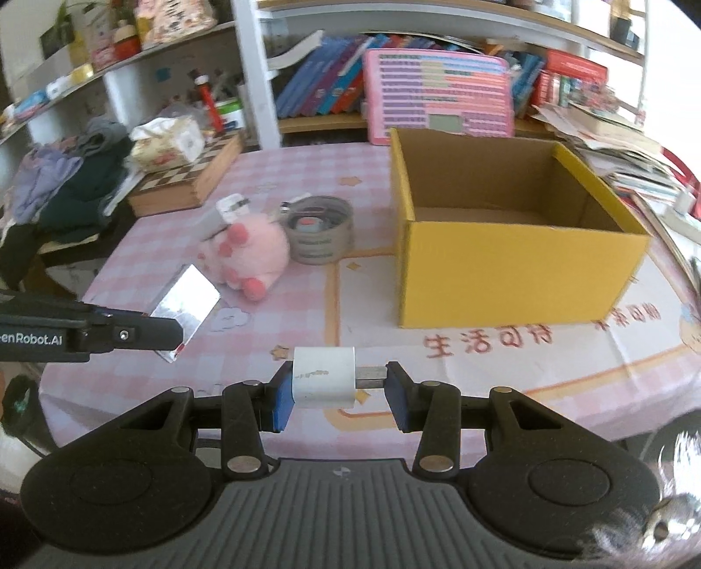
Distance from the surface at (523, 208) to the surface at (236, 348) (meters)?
Approximately 0.422 m

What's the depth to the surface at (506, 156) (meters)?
Approximately 0.362 m

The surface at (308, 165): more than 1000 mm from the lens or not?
No

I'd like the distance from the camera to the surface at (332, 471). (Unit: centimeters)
Approximately 5.3 cm

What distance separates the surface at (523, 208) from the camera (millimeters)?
Approximately 412 mm

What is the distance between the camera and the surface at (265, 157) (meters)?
Approximately 0.620 m

